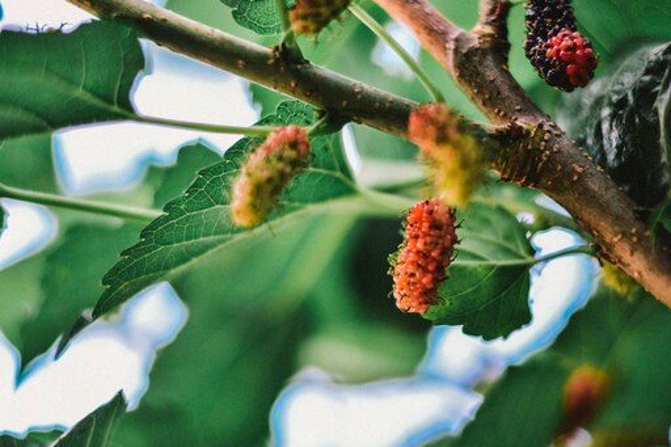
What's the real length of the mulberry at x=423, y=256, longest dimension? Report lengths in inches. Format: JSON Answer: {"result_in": 0.9}
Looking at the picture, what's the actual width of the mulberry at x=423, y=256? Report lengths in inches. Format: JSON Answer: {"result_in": 0.4}
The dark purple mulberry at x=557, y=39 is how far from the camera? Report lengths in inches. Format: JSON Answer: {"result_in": 11.9}
